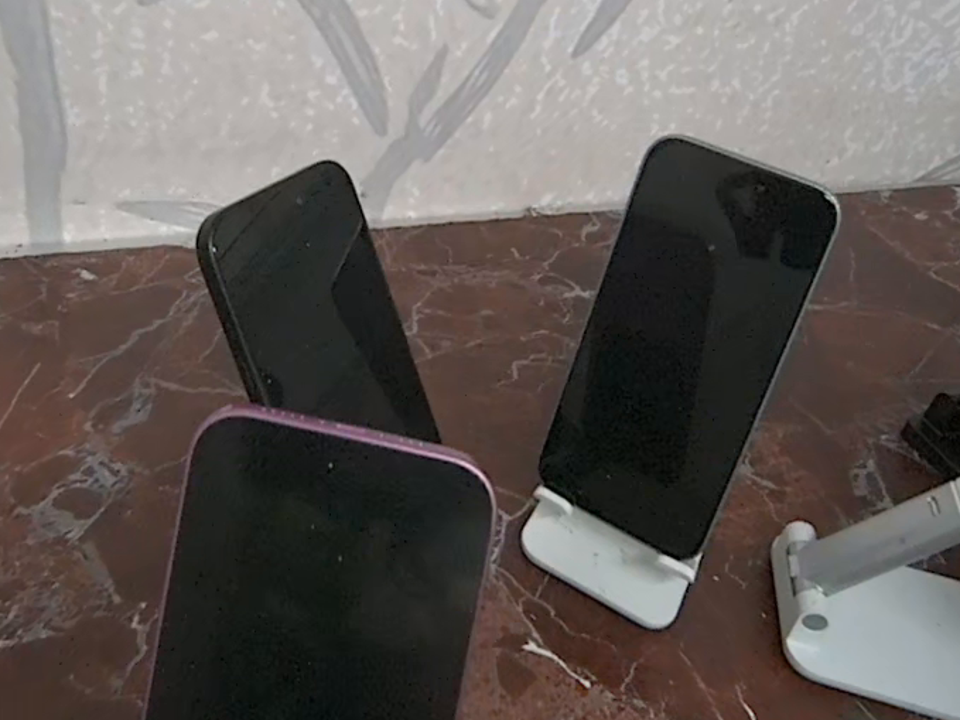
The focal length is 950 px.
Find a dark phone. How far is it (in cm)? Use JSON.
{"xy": [724, 234], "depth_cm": 35.2}
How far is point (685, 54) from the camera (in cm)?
64.8
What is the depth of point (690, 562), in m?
0.375
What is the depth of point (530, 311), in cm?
53.9
